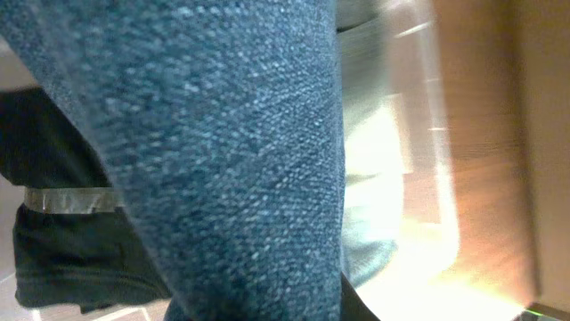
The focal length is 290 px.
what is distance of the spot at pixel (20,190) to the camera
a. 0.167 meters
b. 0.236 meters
b

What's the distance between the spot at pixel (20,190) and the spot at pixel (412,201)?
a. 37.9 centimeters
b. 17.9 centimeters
a

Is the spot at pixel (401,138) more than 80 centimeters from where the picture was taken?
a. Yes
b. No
b

